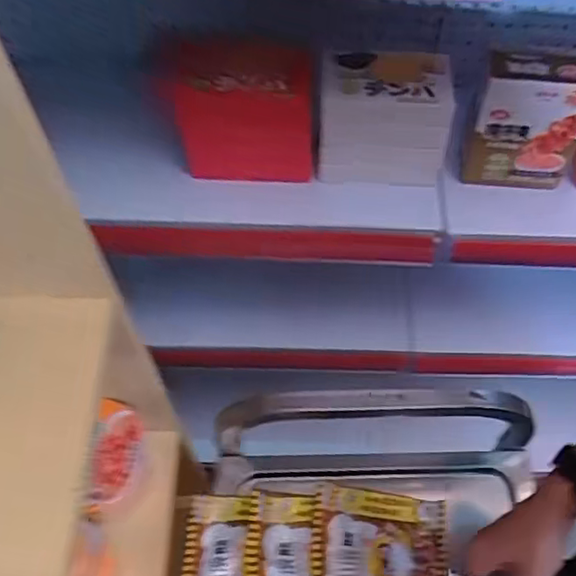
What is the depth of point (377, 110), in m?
0.674
